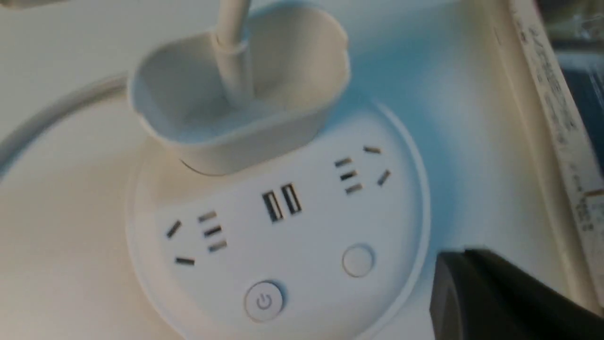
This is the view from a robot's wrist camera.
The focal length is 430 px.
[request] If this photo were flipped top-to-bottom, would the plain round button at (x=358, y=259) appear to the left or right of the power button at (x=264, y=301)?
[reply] right
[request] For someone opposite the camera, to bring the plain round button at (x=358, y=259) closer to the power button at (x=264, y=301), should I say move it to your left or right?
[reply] right
